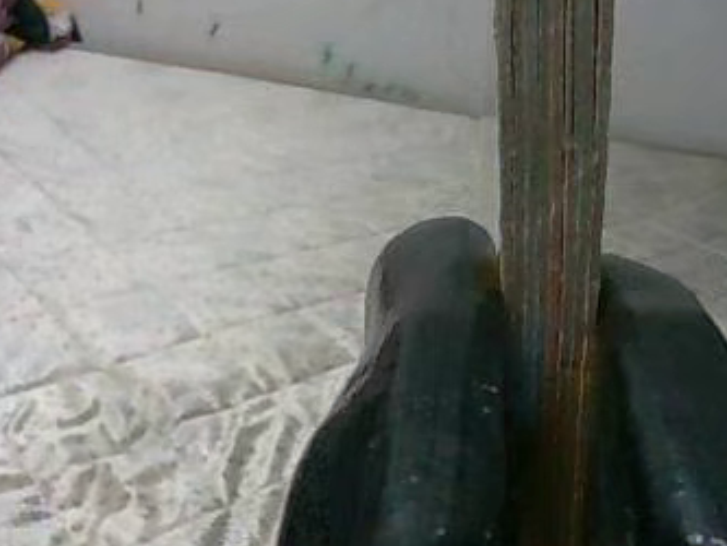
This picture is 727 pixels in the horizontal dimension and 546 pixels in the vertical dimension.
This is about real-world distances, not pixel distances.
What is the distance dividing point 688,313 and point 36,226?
3.133 feet

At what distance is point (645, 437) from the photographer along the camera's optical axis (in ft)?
0.211

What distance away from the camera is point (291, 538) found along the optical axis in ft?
0.216

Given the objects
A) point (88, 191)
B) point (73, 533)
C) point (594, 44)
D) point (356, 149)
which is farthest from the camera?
point (356, 149)

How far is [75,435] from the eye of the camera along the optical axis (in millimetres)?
695

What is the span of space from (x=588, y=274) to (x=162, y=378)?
2.336 feet

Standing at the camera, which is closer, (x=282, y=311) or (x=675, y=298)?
(x=675, y=298)

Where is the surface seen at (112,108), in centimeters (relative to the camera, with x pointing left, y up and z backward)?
(34.3, 22.9, -126.2)

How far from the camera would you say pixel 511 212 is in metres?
0.078

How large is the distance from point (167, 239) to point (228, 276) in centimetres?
9.7

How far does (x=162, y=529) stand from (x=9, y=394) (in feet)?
0.625

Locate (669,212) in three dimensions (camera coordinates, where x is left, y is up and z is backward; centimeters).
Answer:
(-42.5, 8.3, -119.0)

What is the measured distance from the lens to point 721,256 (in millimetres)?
1092

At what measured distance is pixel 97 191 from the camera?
40.97 inches

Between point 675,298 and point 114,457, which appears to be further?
point 114,457

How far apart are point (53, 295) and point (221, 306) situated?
5.85 inches

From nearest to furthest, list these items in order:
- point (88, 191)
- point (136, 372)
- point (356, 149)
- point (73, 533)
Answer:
point (73, 533) < point (136, 372) < point (88, 191) < point (356, 149)

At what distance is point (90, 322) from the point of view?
0.820m

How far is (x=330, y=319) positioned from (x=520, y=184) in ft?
2.584

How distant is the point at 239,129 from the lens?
124.8cm

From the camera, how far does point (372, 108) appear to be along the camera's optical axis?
1402 mm

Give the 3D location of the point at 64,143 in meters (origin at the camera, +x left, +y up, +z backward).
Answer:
(0.366, 0.162, -1.141)

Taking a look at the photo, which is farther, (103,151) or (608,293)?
(103,151)
